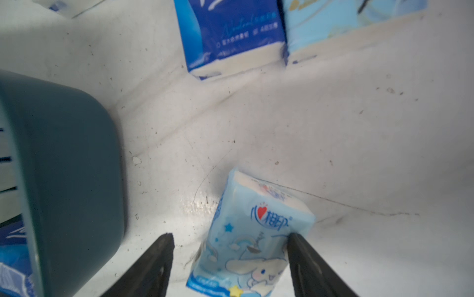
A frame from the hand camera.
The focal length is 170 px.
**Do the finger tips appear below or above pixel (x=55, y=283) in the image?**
In the image, the finger tips are above pixel (x=55, y=283).

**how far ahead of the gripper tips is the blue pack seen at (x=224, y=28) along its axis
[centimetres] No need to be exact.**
Looks like 3 centimetres.

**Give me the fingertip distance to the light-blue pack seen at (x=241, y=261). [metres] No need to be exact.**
Close to 0.01 metres.

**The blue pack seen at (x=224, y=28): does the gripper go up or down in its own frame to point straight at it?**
Move the gripper up.

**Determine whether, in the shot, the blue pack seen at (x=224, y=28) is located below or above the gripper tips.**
The blue pack seen at (x=224, y=28) appears above the gripper tips in the shot.

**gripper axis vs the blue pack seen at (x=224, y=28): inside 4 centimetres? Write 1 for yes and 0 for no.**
0

